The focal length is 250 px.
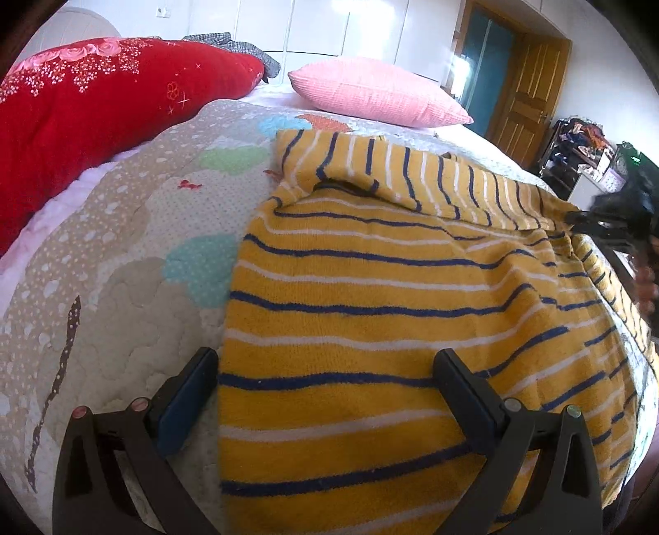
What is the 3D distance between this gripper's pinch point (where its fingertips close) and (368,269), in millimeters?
46

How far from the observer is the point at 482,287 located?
0.491ft

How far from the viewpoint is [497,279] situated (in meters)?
0.152

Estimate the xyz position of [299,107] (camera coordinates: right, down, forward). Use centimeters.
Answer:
(-6.7, -42.1, 52.8)

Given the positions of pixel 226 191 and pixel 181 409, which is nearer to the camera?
pixel 181 409

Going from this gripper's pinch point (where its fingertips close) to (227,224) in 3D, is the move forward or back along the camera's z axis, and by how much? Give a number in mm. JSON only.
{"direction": "forward", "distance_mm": 34}

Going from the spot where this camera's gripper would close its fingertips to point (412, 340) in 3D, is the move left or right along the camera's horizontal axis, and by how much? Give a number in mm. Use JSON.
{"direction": "right", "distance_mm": 41}

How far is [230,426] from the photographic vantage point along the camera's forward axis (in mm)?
74

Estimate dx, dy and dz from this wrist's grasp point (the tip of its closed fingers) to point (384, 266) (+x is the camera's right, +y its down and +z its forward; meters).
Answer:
(0.035, -0.040, 0.017)

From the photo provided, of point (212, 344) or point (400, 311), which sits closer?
point (212, 344)

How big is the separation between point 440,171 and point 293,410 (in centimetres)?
26.8

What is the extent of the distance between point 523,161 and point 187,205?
115.39 inches

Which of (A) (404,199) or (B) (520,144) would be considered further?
(B) (520,144)

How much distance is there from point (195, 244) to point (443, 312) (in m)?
0.156

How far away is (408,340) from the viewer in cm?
11.4

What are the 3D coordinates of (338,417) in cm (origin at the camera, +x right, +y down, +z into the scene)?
(0.4, 5.0, 8.0)

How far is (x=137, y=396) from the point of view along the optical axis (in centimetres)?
7.6

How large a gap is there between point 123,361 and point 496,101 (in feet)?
12.318

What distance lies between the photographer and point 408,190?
0.719ft

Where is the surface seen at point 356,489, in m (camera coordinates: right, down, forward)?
(0.010, 0.071, 0.061)

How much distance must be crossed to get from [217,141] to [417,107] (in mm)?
427

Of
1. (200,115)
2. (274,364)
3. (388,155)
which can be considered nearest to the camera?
(274,364)

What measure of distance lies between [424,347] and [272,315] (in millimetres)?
74

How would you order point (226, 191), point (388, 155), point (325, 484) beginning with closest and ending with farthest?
point (325, 484), point (226, 191), point (388, 155)

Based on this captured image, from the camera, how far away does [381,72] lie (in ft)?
1.346

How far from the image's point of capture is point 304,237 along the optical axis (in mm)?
154

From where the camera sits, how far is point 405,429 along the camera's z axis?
7.7 cm
